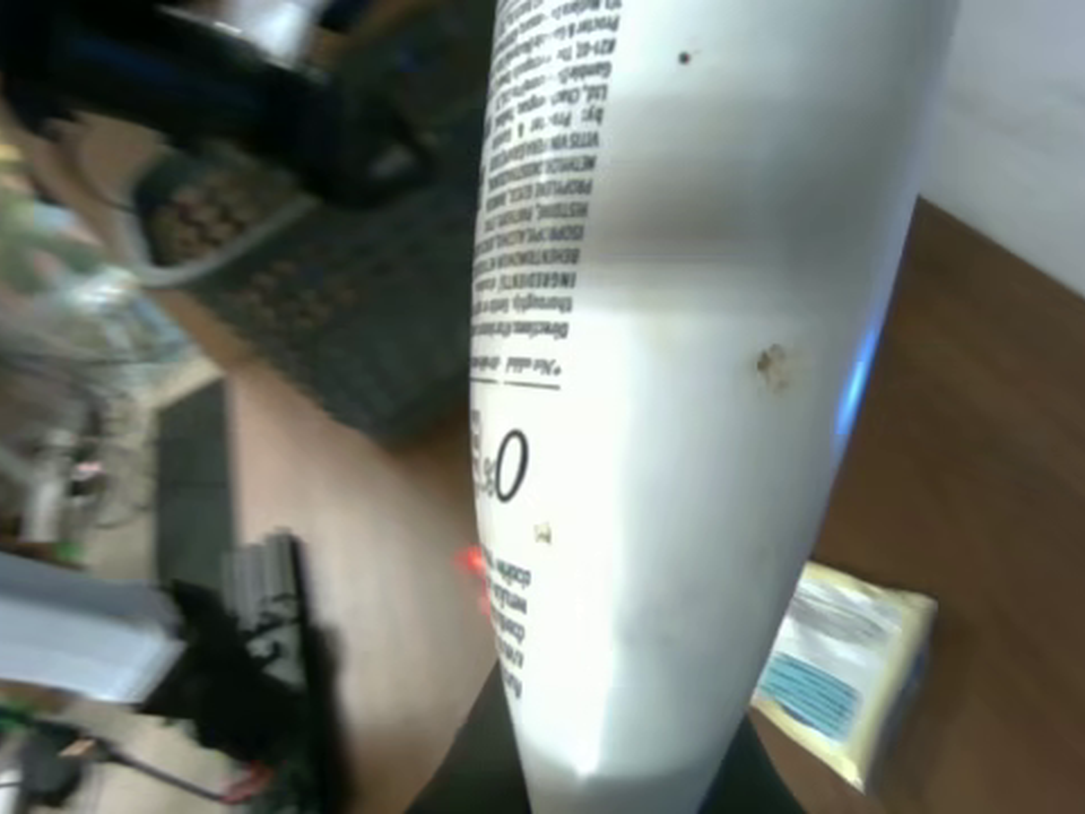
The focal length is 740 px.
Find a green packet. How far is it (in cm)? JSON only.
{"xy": [846, 659], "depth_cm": 47.8}
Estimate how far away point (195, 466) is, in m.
2.09
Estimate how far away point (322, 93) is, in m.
0.39
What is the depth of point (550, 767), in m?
0.06
